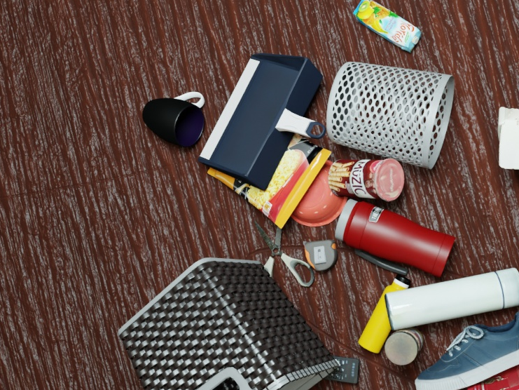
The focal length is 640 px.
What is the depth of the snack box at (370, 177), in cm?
112.6
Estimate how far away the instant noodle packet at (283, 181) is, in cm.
119.2
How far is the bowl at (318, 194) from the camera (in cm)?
119.1
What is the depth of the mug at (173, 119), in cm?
124.6
